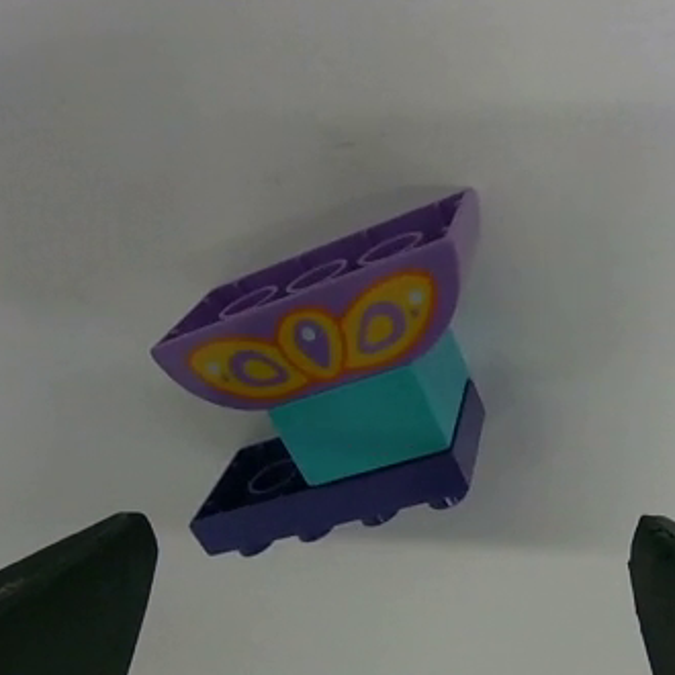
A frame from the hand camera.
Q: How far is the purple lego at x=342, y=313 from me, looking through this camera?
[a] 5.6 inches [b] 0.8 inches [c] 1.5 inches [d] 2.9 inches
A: [a] 5.6 inches
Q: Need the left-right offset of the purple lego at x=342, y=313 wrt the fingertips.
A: Left by 0.3 inches
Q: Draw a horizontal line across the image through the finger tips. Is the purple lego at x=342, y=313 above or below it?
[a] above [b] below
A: [a] above
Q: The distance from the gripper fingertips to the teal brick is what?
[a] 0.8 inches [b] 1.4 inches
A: [a] 0.8 inches
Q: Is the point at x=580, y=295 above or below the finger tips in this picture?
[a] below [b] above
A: [b] above
